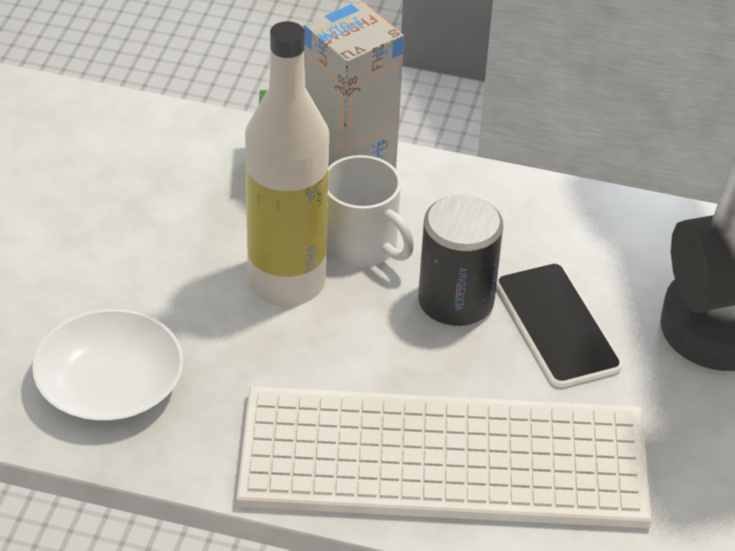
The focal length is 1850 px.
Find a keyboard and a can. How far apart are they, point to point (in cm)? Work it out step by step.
Keyboard: pixel (444, 458), depth: about 162.9 cm
Can: pixel (459, 260), depth: about 169.3 cm
Offset across the image: about 17.6 cm
Depth offset = 169.3 - 162.9 = 6.4 cm
Total distance = sqrt(offset across the image^2 + depth offset^2) = sqrt(17.6^2 + 6.4^2) = 18.7 cm
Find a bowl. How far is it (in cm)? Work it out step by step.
Pixel: (108, 364)
Opposite edges: (33, 364), (182, 364)
Size in pixels = 182 - 33 = 149 px
True size: about 13.5 cm
Depth = focal length * true size / size in pixels = 1850 * 13.5 / 149 = 167.6 cm
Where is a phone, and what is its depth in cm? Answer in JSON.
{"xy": [558, 325], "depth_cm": 175.6}
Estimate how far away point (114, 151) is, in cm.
192.3
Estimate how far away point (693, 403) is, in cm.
170.3
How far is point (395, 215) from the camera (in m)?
1.765
